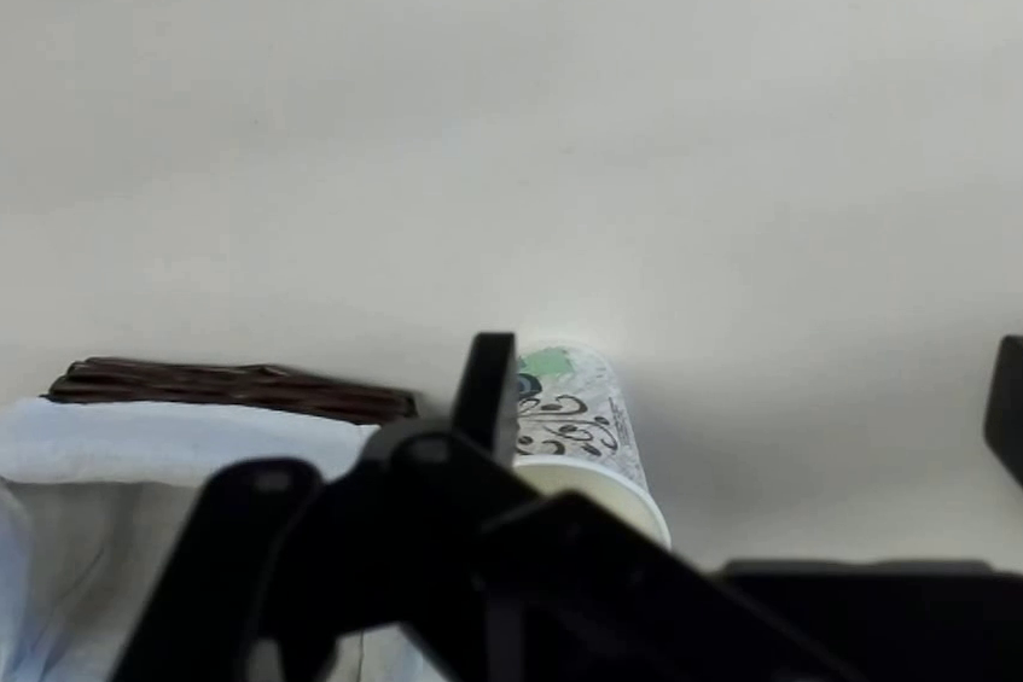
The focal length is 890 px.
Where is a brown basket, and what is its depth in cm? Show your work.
Position in the image: (108, 380)
Opposite edges: (63, 376), (415, 401)
Size in the image = √((415 - 63)² + (401 - 376)²) = 353 px
Physical size ≈ 15.6 cm
Distance from the camera = focal length × physical size / size in the image = 890 × 15.6 / 353 = 39.3 cm
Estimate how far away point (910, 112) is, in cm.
36.1
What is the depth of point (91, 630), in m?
0.410
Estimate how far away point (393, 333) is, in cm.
40.5
